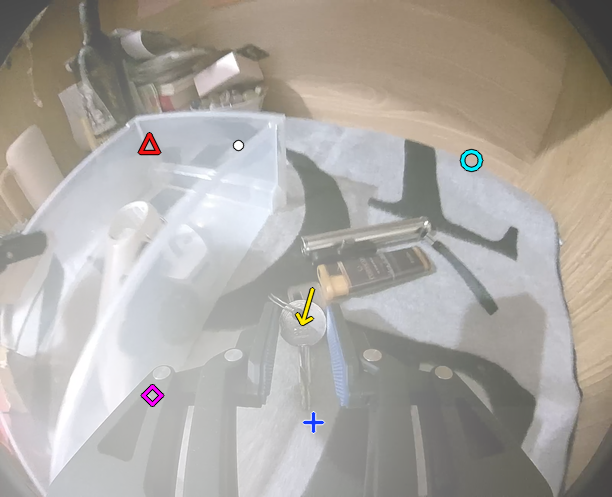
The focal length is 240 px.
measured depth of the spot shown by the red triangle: 183 mm.
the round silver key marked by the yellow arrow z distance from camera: 120 mm.
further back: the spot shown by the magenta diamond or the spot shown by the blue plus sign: The spot shown by the blue plus sign.
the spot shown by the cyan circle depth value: 262 mm.
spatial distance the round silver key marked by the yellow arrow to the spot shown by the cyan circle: 340 mm.
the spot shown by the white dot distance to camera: 158 mm.
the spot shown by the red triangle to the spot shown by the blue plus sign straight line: 266 mm.
